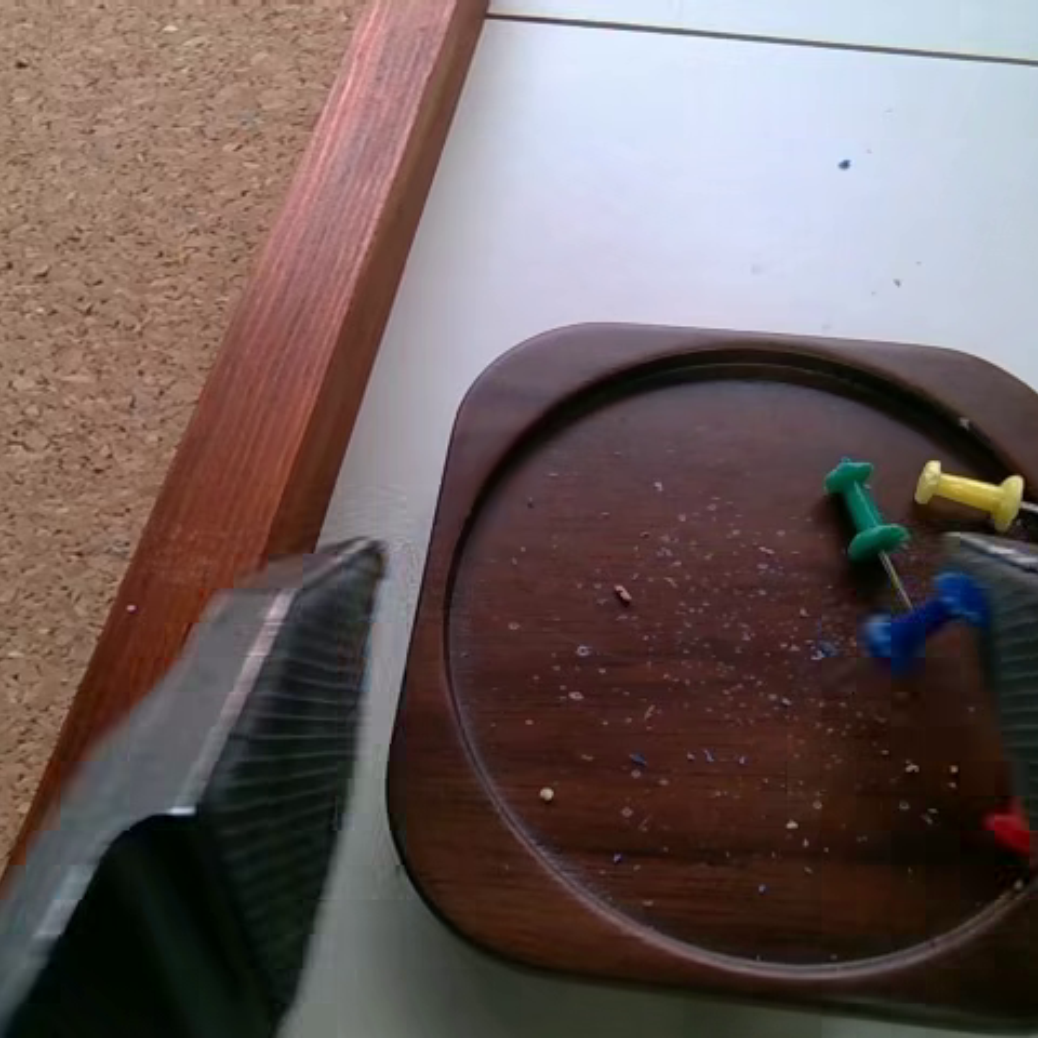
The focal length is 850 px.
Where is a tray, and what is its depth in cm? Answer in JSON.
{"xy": [502, 651], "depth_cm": 10.8}
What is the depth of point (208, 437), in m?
0.119
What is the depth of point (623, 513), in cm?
11.7
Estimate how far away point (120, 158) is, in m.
0.149
